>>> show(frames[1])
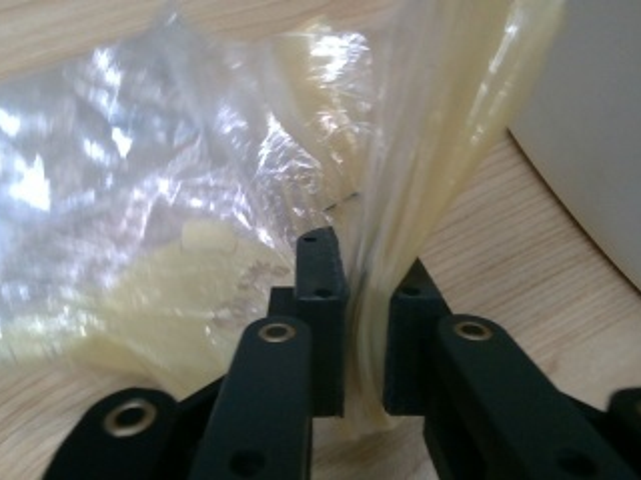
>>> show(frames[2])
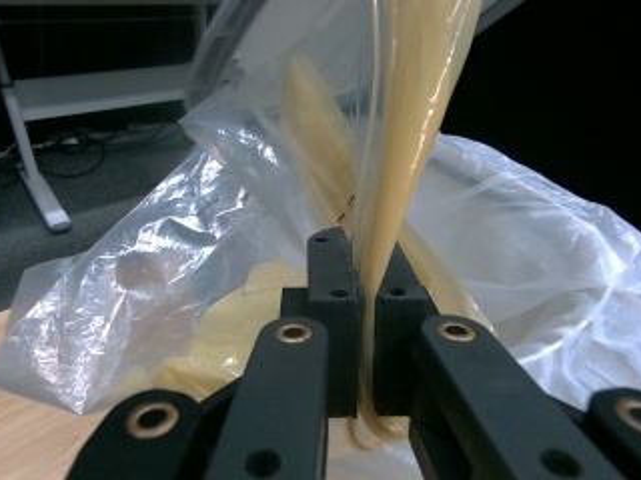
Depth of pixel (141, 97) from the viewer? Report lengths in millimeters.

Approximately 1738 millimeters.

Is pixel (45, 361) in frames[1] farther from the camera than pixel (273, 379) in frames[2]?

Yes.

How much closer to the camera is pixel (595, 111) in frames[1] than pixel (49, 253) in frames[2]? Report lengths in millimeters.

1247 millimeters.

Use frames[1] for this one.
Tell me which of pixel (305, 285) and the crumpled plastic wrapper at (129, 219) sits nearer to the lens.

Pixel (305, 285).

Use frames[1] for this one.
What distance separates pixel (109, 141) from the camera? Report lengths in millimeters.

Approximately 140 millimeters.

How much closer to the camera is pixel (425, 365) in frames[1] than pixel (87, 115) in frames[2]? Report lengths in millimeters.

1901 millimeters.

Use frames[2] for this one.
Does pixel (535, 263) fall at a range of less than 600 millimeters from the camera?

Yes.

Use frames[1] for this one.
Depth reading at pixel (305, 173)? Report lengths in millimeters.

Approximately 117 millimeters.

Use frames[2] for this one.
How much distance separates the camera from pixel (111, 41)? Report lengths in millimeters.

Approximately 1718 millimeters.

